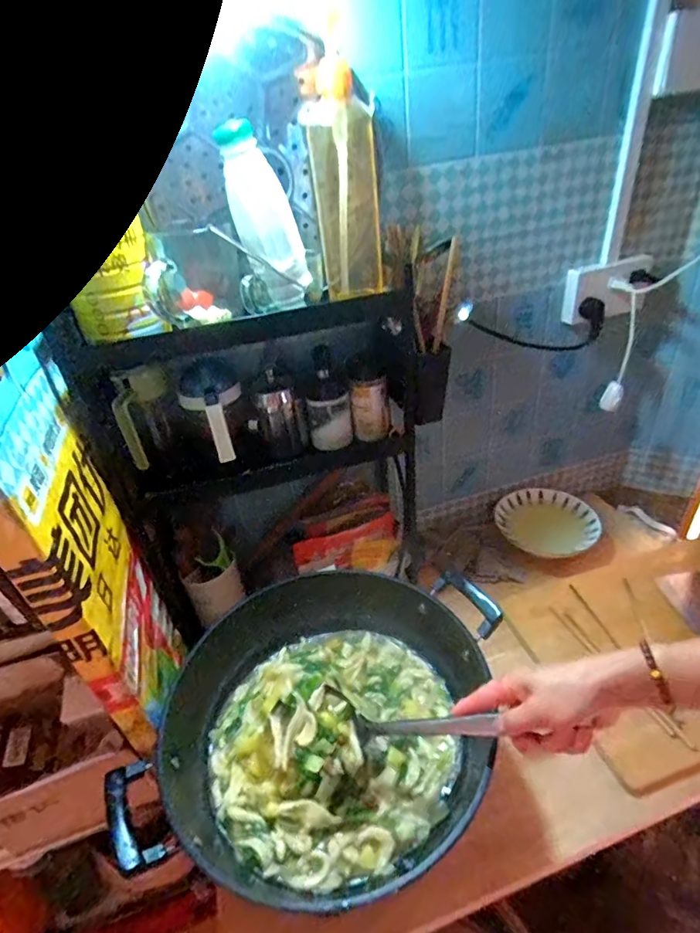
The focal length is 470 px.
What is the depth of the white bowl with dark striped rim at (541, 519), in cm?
97.2
